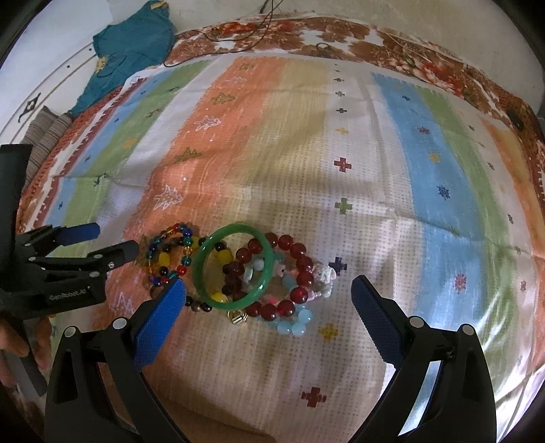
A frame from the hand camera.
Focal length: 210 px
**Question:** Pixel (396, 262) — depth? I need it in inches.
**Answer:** ~6 inches

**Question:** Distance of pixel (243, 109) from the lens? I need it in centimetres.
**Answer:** ~28 centimetres

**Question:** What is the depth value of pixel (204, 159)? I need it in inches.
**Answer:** ~9 inches

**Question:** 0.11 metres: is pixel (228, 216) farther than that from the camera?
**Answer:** Yes

